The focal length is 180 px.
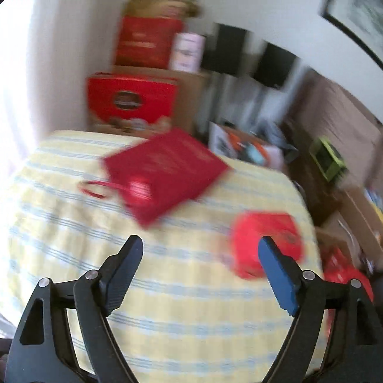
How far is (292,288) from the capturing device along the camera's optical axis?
0.062 meters

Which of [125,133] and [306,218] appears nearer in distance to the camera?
[306,218]

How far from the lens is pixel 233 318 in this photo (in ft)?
0.551

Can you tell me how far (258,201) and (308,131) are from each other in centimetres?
73.1

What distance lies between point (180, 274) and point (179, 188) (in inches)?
4.40

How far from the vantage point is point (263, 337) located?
152 millimetres

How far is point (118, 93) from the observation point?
500 mm

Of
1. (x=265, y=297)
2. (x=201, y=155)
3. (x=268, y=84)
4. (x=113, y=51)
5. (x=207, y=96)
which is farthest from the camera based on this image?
(x=207, y=96)

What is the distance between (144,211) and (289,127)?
0.880 m

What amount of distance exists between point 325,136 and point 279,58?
0.419 m

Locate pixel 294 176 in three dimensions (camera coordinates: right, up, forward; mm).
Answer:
(399, 58, 623)

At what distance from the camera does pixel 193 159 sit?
0.286 m

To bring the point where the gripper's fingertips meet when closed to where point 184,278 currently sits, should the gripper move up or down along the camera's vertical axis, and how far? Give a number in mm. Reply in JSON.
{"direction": "down", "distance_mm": 67}

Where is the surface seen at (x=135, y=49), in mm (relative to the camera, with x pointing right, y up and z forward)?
(-201, 486, 462)

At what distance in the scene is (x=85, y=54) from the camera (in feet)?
1.069

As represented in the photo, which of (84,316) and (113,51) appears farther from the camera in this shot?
(113,51)

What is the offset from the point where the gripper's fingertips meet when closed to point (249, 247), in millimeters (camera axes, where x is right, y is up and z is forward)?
(58, -27, 55)

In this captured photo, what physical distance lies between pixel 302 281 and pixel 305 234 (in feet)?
0.852

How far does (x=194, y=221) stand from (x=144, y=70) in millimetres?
551

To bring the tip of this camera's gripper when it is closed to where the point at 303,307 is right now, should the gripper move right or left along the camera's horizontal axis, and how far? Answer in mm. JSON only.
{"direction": "right", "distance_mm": 37}

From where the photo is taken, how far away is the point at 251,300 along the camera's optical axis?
0.186 metres

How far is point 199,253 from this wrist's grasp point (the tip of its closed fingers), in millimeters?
99

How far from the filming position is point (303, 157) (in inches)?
23.47

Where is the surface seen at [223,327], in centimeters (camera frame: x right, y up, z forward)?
(3.3, -15.2, 15.9)

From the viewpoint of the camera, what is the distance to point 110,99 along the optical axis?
0.512 m

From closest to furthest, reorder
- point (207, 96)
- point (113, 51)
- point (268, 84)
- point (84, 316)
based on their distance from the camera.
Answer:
1. point (84, 316)
2. point (113, 51)
3. point (268, 84)
4. point (207, 96)

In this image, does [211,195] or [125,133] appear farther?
[125,133]
